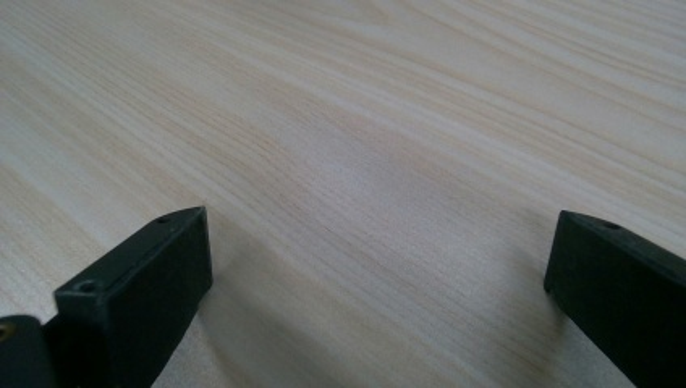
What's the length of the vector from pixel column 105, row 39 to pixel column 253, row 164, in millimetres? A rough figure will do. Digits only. 91
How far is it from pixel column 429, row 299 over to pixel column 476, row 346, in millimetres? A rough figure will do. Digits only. 16
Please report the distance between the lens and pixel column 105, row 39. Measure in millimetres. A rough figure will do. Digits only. 144
